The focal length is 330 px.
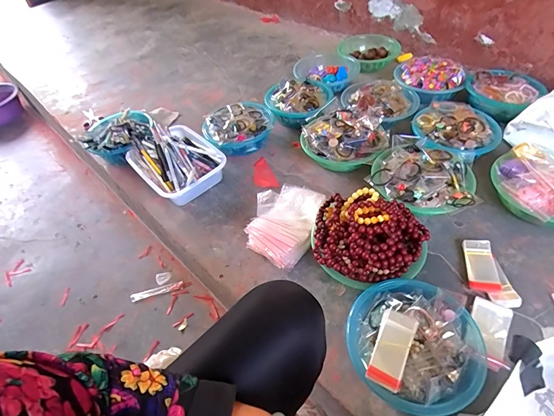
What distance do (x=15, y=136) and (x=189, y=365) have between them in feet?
6.429

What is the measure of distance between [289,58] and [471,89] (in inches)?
29.40

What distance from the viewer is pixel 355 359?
0.589 meters

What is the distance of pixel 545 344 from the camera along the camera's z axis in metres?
0.424

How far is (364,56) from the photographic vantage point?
4.459 feet

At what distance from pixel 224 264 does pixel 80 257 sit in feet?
2.041

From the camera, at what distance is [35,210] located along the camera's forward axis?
1.300 meters

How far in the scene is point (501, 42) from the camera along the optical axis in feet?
3.716

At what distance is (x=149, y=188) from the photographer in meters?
0.997

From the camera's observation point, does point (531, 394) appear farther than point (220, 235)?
No

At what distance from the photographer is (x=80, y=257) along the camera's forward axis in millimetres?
1126

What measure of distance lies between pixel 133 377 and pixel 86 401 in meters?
0.058

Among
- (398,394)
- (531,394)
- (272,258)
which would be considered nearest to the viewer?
(531,394)

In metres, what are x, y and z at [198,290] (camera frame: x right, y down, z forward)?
(-0.231, 0.245, 0.992)

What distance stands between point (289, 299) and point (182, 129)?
32.48 inches

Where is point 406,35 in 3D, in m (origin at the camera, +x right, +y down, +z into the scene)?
(0.521, -0.692, 1.342)

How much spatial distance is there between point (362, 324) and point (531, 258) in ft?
1.427

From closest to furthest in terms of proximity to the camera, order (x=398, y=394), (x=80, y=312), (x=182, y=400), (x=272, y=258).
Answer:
(x=182, y=400)
(x=398, y=394)
(x=272, y=258)
(x=80, y=312)

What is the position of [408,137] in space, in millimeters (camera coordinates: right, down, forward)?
(355, -190, 902)

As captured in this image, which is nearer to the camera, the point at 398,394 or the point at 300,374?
the point at 300,374

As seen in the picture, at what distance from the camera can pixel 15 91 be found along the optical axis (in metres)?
1.849

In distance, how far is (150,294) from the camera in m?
0.997

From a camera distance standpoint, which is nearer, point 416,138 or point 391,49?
point 416,138
